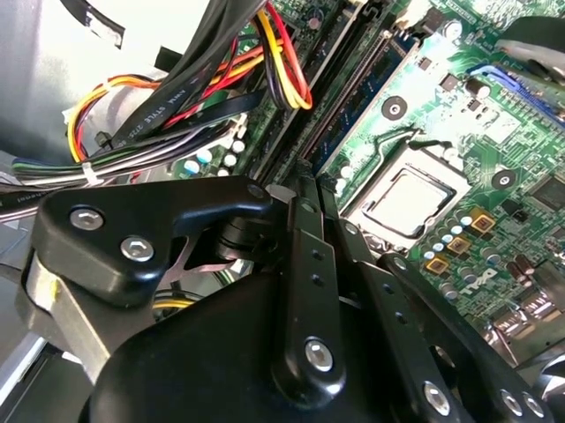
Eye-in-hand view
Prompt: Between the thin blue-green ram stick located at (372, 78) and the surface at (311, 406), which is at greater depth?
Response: thin blue-green ram stick located at (372, 78)

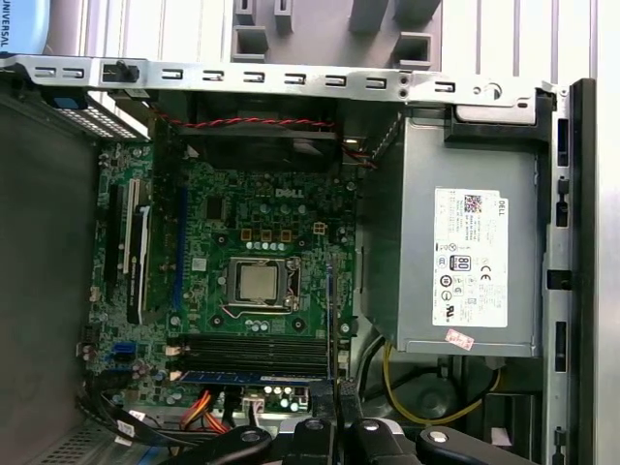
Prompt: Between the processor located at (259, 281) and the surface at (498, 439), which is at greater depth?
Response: processor located at (259, 281)

